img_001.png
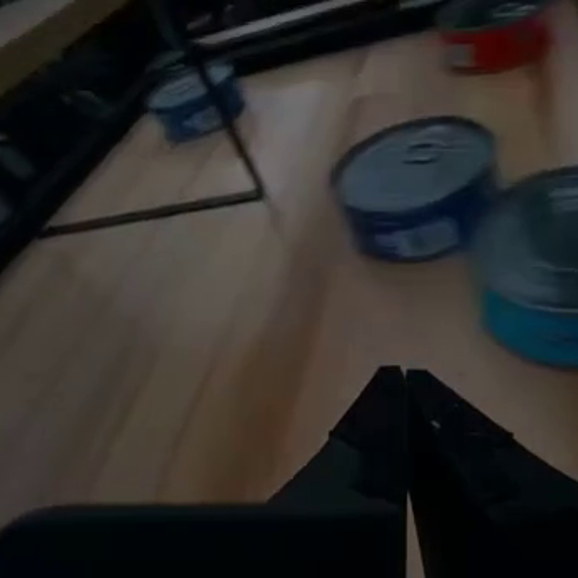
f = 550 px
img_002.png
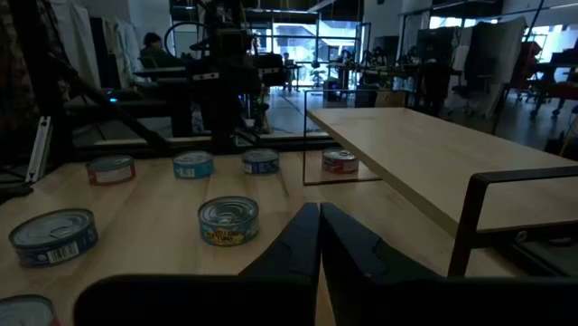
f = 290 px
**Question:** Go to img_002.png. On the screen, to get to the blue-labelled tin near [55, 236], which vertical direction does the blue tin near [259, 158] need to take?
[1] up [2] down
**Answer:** 2

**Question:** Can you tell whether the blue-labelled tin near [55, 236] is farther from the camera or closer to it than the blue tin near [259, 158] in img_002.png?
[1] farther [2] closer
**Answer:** 2

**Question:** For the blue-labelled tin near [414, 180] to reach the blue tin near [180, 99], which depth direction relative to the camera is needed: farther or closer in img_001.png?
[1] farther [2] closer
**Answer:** 1

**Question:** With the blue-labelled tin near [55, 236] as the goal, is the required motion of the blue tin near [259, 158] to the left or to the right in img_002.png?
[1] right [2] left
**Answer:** 2

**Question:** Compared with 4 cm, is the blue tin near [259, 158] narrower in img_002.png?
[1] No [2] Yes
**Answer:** 1

